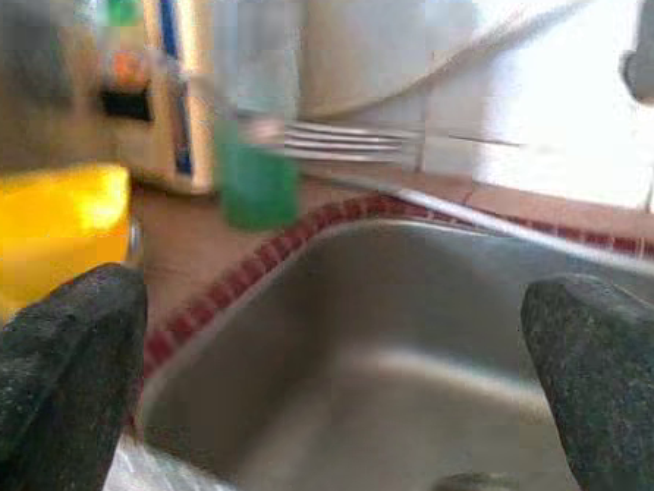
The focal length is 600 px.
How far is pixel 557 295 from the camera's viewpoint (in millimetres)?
94

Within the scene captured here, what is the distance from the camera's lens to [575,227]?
450mm

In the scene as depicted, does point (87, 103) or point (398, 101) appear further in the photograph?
point (398, 101)

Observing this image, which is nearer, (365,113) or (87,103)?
(87,103)

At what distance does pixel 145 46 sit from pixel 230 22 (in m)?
0.080

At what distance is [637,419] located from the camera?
7.4cm

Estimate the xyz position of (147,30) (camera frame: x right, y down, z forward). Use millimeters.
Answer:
(-125, -150, 402)

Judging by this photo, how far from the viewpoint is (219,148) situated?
0.412 metres

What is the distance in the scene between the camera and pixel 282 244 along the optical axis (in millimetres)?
422

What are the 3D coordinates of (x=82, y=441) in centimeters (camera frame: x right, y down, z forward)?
(-3.0, 2.4, 6.9)

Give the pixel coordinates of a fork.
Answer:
(329,141)

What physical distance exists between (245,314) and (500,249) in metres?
0.201

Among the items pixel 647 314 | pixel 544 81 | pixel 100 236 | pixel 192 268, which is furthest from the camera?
pixel 544 81

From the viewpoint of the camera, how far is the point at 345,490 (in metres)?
0.414

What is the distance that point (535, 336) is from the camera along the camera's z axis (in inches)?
3.89

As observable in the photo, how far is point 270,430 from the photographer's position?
0.424m

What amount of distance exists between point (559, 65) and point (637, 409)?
445 mm

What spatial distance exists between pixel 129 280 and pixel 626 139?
0.463m
